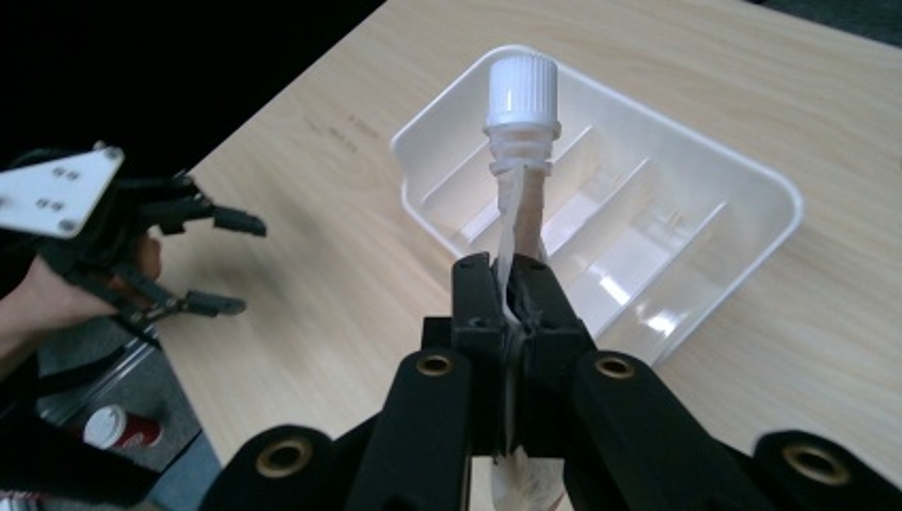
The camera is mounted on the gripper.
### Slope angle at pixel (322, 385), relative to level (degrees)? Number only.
0

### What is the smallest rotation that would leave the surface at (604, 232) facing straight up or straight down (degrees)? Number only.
85

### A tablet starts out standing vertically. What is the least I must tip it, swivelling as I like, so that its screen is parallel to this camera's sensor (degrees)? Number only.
59

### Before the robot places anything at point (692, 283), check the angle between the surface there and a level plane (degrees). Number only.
2

